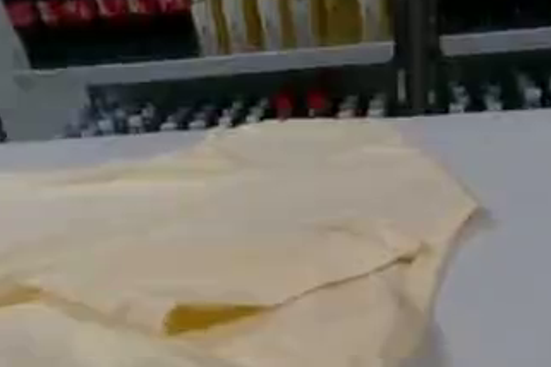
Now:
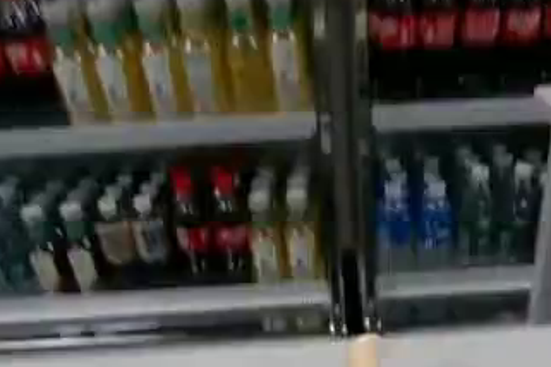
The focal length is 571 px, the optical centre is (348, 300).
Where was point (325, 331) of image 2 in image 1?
hidden
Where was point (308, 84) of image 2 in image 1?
[387, 20]
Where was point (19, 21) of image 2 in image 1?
out of view
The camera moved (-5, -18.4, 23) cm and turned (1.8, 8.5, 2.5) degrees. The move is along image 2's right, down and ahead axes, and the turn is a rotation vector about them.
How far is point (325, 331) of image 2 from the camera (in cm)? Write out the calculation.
Same point in image 1: hidden, so can't triangulate
Depth ≈ 114.6 cm
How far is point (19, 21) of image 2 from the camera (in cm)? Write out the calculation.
Same point in image 1: out of view, so can't triangulate
Depth ≈ 92.0 cm
